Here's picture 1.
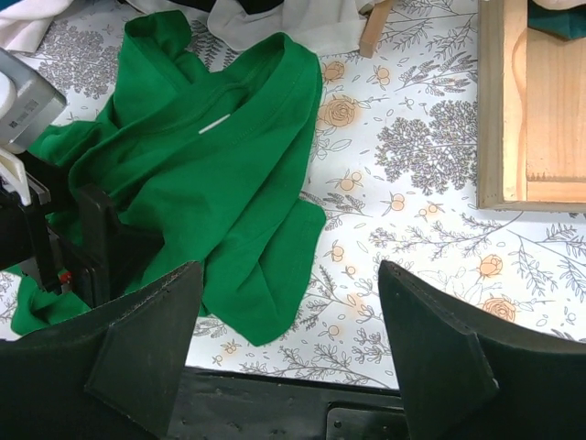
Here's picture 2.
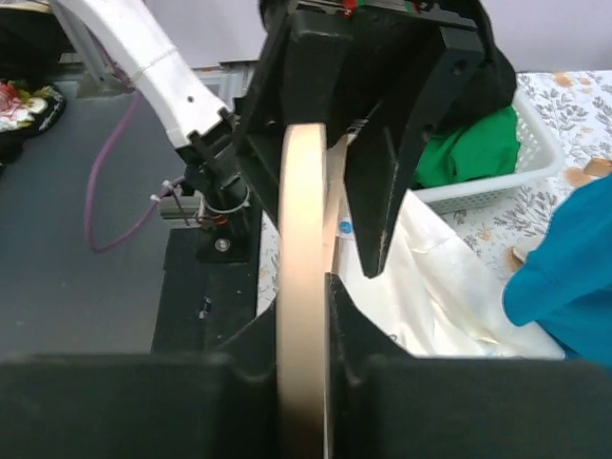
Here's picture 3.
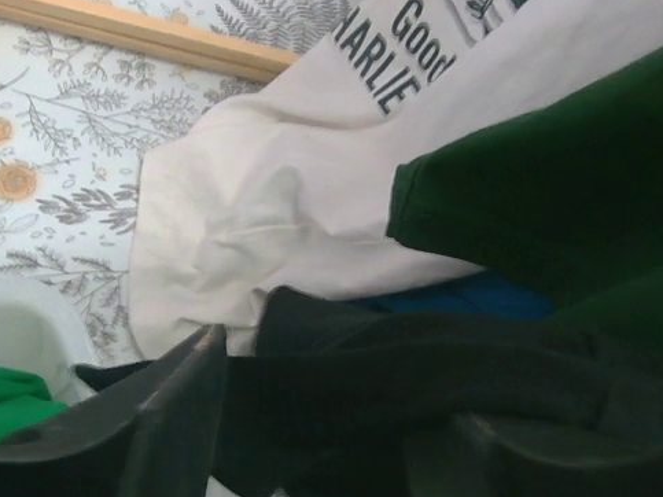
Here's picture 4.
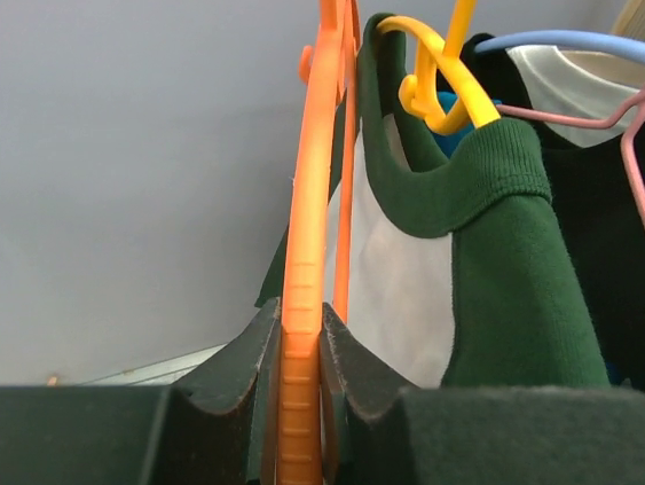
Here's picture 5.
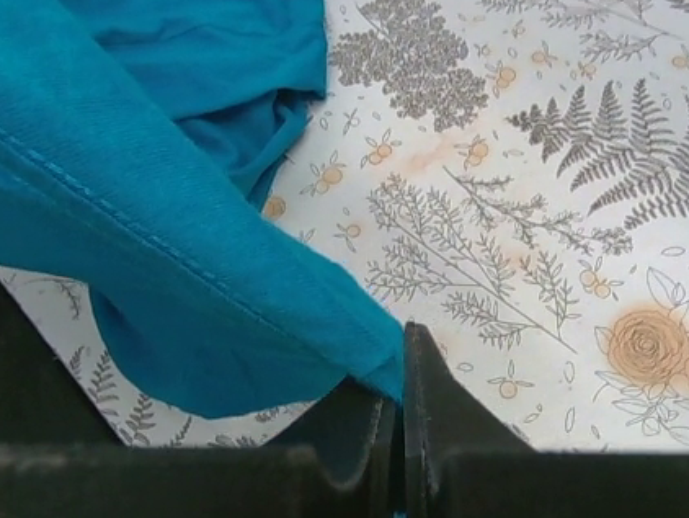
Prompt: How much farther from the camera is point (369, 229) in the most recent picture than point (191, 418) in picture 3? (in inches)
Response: 11.0

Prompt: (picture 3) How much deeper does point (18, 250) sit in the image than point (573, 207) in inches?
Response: 5.9

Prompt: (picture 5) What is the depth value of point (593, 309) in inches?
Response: 13.3

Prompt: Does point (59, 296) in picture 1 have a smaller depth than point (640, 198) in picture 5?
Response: yes

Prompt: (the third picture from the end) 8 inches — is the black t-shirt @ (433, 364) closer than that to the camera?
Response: yes

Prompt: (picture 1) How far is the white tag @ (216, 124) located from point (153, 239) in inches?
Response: 4.1

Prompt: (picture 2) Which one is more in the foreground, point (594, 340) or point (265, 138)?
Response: point (265, 138)

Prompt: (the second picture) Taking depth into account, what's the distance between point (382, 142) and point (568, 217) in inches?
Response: 6.1

